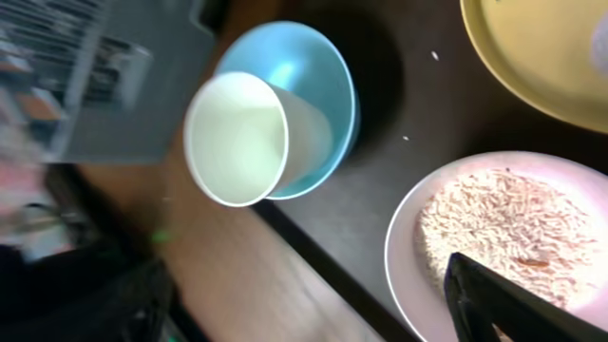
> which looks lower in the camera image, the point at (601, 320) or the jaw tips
The point at (601, 320) is lower in the camera image.
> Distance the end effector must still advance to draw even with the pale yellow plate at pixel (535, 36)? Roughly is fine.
I'd say 0.12 m.
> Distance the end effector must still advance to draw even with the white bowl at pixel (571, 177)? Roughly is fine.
I'd say 0.06 m.
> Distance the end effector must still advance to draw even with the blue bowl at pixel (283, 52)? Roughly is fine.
I'd say 0.17 m.
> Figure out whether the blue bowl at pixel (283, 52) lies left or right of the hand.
That's left.
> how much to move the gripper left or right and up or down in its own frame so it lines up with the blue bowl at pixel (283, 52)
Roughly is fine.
It's 0.01 m to the left and 0.06 m up in the gripper's frame.
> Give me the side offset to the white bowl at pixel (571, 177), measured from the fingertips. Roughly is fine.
It's 0.13 m to the right.
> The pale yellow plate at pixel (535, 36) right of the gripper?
yep
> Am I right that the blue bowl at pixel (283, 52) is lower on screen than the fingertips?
Nope.
